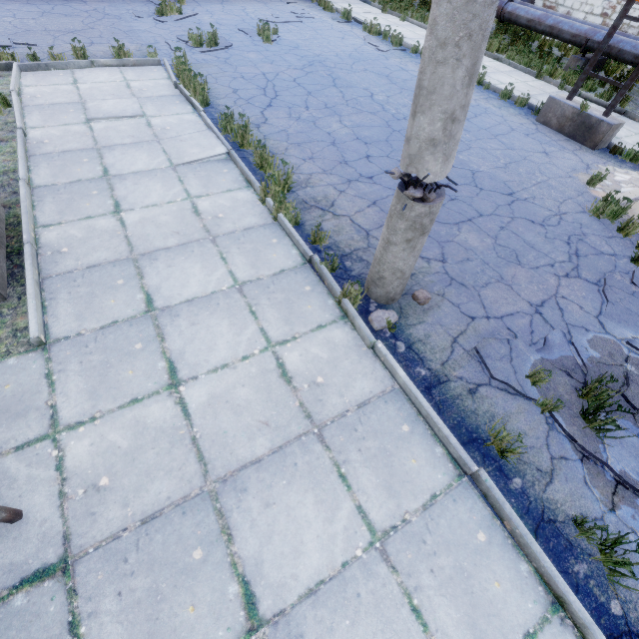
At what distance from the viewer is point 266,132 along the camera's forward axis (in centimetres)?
655

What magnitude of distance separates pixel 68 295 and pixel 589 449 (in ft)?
18.7

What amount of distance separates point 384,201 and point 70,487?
543 cm

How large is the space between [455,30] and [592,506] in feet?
13.1

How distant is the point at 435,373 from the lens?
11.5ft

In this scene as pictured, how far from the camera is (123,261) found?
4.01 m

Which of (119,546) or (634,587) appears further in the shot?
(634,587)

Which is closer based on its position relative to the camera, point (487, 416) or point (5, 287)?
point (487, 416)

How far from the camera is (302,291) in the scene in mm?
4027

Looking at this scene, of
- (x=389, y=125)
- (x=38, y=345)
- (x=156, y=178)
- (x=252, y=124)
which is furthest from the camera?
(x=389, y=125)

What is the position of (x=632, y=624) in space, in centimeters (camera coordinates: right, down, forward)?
(233, 227, 238)

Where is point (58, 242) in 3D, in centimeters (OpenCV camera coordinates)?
(-334, -99, 408)

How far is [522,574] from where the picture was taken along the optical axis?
2488mm

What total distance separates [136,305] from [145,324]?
1.06 feet

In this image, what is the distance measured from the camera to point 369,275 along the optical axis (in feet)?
12.8

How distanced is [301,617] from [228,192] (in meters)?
5.22

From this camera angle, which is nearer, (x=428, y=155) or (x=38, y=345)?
(x=428, y=155)

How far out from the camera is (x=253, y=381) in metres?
3.21

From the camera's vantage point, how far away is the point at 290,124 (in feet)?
22.6

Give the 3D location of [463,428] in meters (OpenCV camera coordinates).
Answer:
(1.43, 1.08, 3.16)

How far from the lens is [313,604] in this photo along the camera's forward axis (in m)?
2.25

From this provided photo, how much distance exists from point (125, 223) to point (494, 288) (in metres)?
5.21

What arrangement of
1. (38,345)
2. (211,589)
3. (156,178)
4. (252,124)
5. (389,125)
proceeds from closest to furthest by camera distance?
(211,589) < (38,345) < (156,178) < (252,124) < (389,125)
